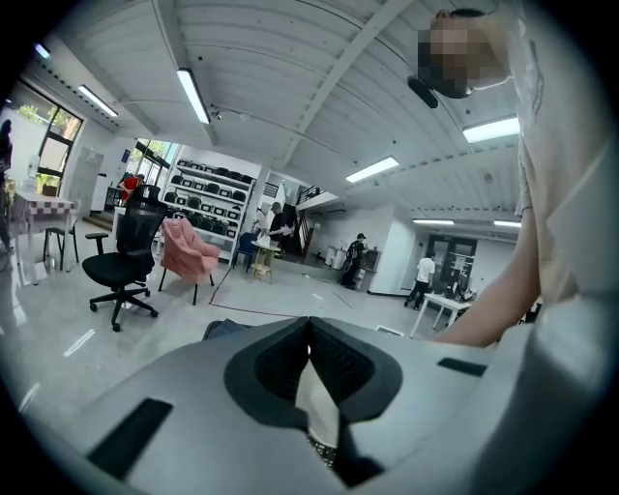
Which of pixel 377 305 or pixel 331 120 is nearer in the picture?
pixel 331 120

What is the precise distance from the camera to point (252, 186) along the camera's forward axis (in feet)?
10.124

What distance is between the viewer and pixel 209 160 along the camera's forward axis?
4.844 metres

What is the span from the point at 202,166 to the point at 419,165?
4497 millimetres

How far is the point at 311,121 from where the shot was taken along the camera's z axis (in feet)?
6.352

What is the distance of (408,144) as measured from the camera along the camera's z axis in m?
1.741

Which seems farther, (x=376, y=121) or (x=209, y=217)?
(x=209, y=217)

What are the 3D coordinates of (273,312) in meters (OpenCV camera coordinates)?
(-0.476, 0.882, 1.833)

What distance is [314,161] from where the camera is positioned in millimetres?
3216

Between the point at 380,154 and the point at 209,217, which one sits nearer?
the point at 380,154

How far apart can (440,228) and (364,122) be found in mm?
4783

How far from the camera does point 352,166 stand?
2.963 metres

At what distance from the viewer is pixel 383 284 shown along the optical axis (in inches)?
167.99

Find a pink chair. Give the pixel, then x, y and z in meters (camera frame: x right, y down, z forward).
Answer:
[189, 253], at (-1.272, 0.072, 1.302)

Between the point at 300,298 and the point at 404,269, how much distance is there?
13.153 feet

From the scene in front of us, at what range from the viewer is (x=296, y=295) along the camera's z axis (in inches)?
104.66

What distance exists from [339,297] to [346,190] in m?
3.106

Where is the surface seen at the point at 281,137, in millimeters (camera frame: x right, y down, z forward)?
(-545, -2219, 2538)
